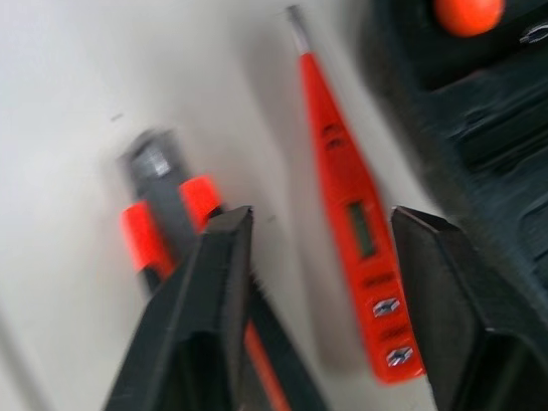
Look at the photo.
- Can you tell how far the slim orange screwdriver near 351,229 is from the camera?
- Roughly 12.2cm from the viewpoint.
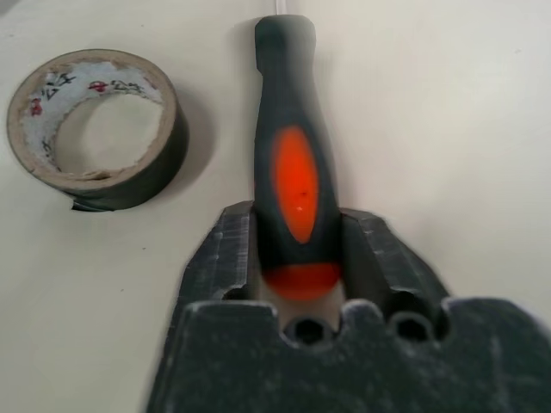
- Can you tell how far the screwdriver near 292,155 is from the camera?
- Roughly 10.0cm from the viewpoint.
